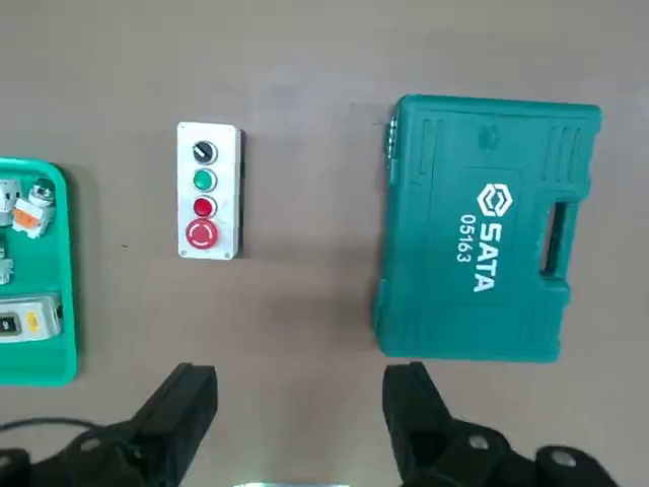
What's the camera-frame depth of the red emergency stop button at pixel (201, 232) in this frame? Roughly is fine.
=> 49 centimeters
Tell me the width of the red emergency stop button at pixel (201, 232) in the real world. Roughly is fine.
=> 4 centimeters
